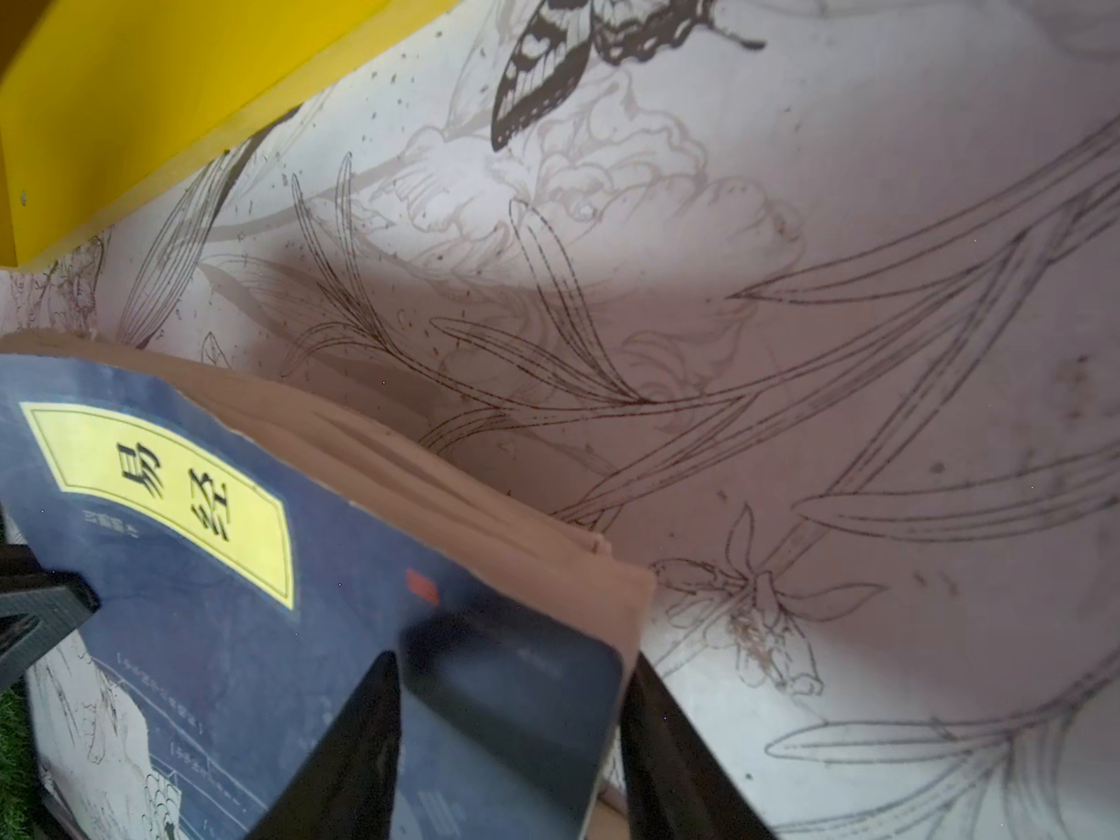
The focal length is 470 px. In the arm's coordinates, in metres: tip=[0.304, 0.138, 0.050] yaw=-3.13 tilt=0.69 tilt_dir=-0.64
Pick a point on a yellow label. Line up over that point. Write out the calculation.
Yellow label: at (113, 456)
Going straight down, the gripper lands at: (499, 679)
Error right in the image ≈ -0.113 m
Error up in the image ≈ 0.035 m
Image right, in the arm's axes = (cos(yaw), sin(yaw)) = (cos(-3.13), sin(-3.13)) = (-1.000, -0.012)
Image up, in the arm's axes = (-sin(yaw), cos(yaw)) = (0.012, -1.000)
Move = error right * image right + error up * image up = -0.113 * (-1.000, -0.012) + 0.035 * (0.012, -1.000) = (0.113, -0.034) m
Goal = tip + move = (0.304, 0.138) + (0.113, -0.034) = (0.417, 0.104) m
Distance to move = sqrt(0.113^2 + (-0.034)^2) = 0.118 m
Already lined up (within 0.02 m)? 0.118 >= 0.02, so no
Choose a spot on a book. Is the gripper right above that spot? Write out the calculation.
Book: at (276, 544)
Going straight down, the gripper lands at: (499, 679)
Error right in the image ≈ -0.053 m
Error up in the image ≈ 0.020 m
Image right, in the arm's axes = (cos(yaw), sin(yaw)) = (cos(-3.13), sin(-3.13)) = (-1.000, -0.012)
Image up, in the arm's axes = (-sin(yaw), cos(yaw)) = (0.012, -1.000)
Move = error right * image right + error up * image up = -0.053 * (-1.000, -0.012) + 0.020 * (0.012, -1.000) = (0.053, -0.019) m
Goal = tip + move = (0.304, 0.138) + (0.053, -0.019) = (0.357, 0.119) m
Distance to move = sqrt(0.053^2 + (-0.019)^2) = 0.056 m
Lined up (within 0.02 m)? 0.056 >= 0.02, so no
